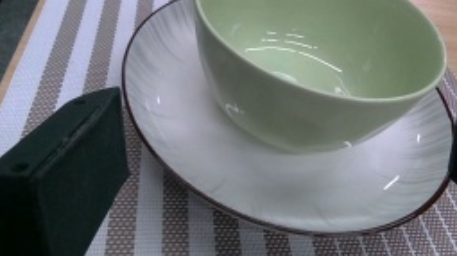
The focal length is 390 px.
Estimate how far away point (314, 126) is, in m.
0.159
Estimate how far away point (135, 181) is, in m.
0.182
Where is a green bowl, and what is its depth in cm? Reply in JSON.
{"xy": [318, 45], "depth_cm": 25.2}
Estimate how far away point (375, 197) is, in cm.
18.8
